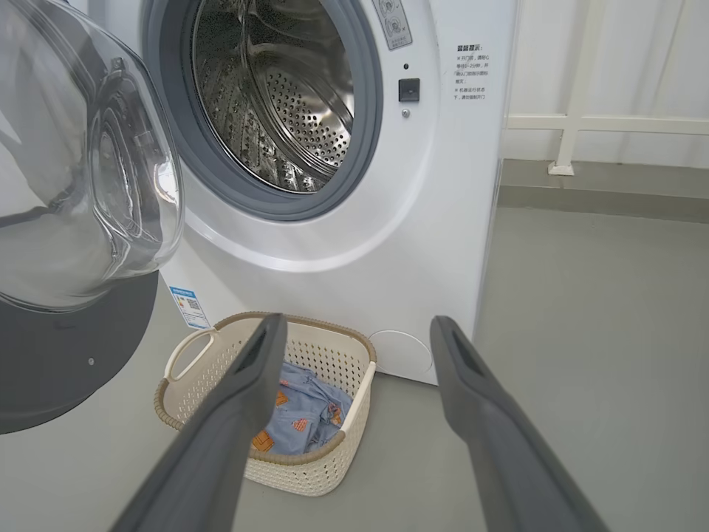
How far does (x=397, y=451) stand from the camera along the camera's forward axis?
0.509 meters

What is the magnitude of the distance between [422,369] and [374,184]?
291 mm

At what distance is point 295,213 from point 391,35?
245 mm

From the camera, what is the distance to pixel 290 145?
0.662 metres

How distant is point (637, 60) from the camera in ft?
2.915

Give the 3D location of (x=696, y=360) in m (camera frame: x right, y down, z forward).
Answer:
(0.553, 0.154, 0.582)

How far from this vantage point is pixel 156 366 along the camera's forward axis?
688 mm

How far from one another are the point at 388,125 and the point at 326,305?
278mm

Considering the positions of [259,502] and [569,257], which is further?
[569,257]

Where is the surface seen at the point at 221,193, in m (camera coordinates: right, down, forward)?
(-0.195, -0.106, 0.525)

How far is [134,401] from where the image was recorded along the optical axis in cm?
62.1

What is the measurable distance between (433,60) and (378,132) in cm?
9.1

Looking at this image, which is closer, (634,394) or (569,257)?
(634,394)

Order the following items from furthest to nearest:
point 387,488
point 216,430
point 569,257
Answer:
1. point 569,257
2. point 387,488
3. point 216,430

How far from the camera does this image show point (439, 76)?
13.07 inches

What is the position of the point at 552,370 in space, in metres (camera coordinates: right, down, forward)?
(0.319, 0.170, 0.594)

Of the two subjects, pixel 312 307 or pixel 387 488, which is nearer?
pixel 387 488

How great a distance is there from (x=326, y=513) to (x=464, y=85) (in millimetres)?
505

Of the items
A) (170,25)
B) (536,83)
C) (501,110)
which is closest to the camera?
(501,110)

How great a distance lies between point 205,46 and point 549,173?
0.932 m

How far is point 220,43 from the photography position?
531 millimetres

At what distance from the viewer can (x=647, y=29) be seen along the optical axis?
0.850 meters

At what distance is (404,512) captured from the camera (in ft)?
1.459
